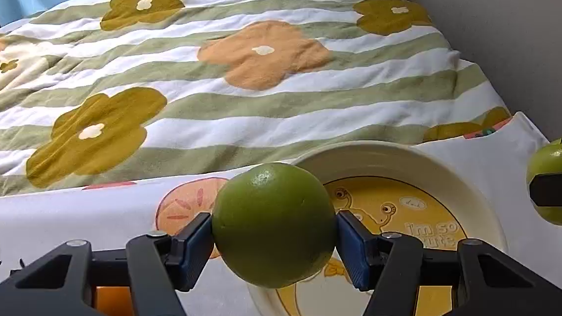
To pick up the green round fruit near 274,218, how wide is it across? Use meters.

0.045

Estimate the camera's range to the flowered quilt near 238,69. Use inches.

30.4

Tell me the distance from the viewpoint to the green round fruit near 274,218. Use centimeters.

12.5

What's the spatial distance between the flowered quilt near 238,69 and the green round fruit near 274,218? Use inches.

26.5

